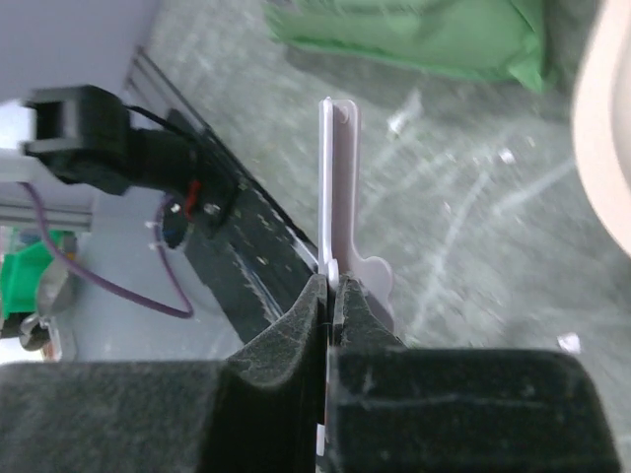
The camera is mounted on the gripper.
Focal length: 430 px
Estimate the camera's range to the surface at (429, 247). Use inches. Roughly is fine.
11 inches.

The surface at (626, 302) and the surface at (525, 329): which one is nearer to the camera?
The surface at (626, 302).

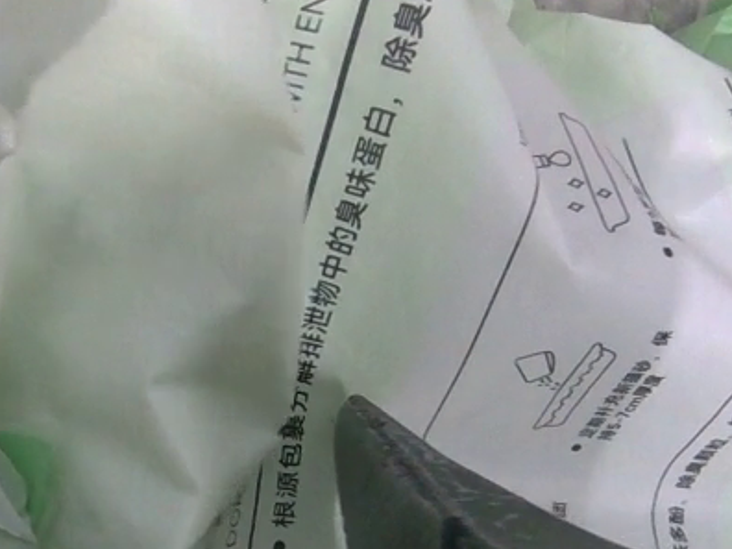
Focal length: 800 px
Estimate the camera's range to the surface at (363, 195). Use inches. Roughly is fine.
5 inches.

The surface at (694, 191) and the surface at (154, 152): which one is nearer to the camera?
The surface at (154, 152).

